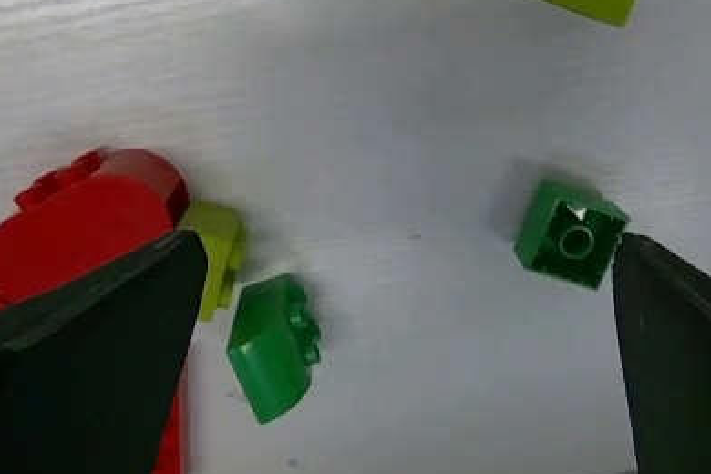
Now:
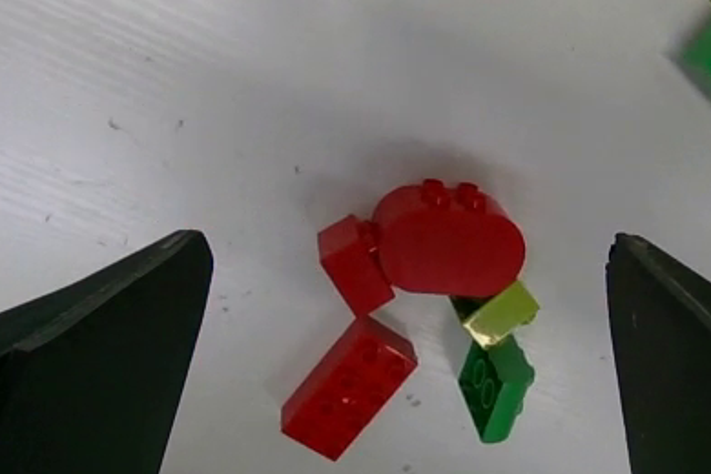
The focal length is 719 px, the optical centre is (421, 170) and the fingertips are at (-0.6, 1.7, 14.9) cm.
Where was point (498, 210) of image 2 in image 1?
[111, 166]
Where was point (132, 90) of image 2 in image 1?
out of view
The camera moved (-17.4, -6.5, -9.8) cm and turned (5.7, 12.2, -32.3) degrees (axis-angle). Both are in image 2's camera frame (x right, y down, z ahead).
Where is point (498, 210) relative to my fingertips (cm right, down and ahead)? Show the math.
In image 1: (111, 166)
Lens distortion: small
Corrected for the turn = (111, 166) rotated by (-5.7, -12.2, 32.3) degrees = (-42, 8)
Parallax in x = -42 − 498 = -540 px
Pixels from centre = -42 − 421 = -463 px
Depth = (focal length × move right − pixels from centre × move ahead) / parallax = (719 × (-17.4) − (-463) × (-9.8)) / (-540) = (-12510.6 − 4537.4) / (-540) = -17048 / (-540) = 31.6 cm
Right of the camera = (x − centre x) × depth / focal length = (498 − 421) × 31.6 / 719 = 3.4 cm
Down from the camera = (y − centre y) × depth / focal length = (210 − 170) × 31.6 / 719 = 1.8 cm
Offset = (right, down, depth) − fingertips = (3.4, 1.8, 31.6) − (-0.6, 1.7, 14.9) = (4.0, 0.1, 16.7) cm
Between the fingers? no
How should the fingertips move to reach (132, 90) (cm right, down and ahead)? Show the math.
In image 1: out of view, so can't triangulate
Depth ≈ 28.9 cm
Right of the camera = (x − centre x) × depth / focal length = (132 − 421) × 28.9 / 719 = -11.6 cm
Down from the camera = (y − centre y) × depth / focal length = (90 − 170) × 28.9 / 719 = -3.2 cm
Offset = (right, down, depth) − fingertips = (-11.6, -3.2, 28.9) − (-0.6, 1.7, 14.9) = (-11.0, -4.9, 14.0) cm
Between the fingers? no
